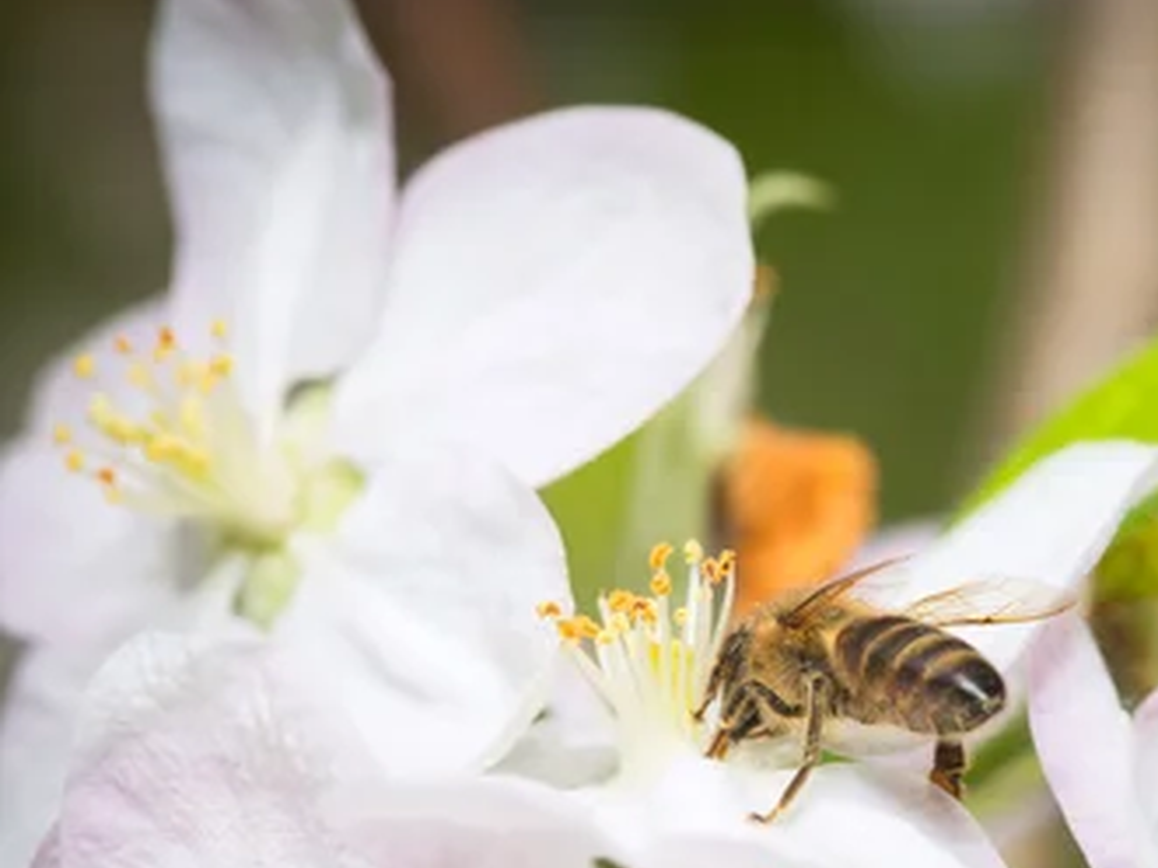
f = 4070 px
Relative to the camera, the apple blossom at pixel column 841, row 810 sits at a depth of 15 centimeters.
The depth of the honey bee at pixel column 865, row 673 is 16 centimeters.
